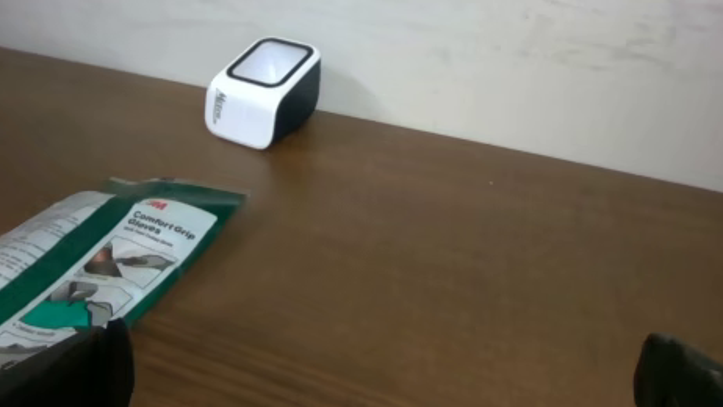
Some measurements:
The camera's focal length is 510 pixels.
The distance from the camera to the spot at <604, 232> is 47.6 cm.
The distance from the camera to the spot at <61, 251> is 35.3 cm.
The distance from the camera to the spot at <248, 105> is 53.2 cm.
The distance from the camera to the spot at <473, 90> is 59.8 cm.
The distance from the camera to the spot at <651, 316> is 38.1 cm.
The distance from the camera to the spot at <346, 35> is 60.7 cm.
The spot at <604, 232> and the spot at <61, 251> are 45.2 cm apart.
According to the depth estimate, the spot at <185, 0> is 64.1 cm from the camera.
